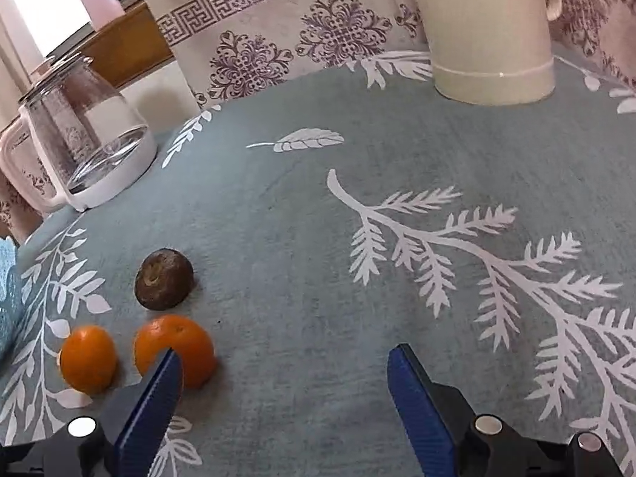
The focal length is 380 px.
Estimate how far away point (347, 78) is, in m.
0.404
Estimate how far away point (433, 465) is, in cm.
7.4
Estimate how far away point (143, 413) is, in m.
0.085
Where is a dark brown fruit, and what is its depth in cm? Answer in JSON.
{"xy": [165, 277], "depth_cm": 22.3}
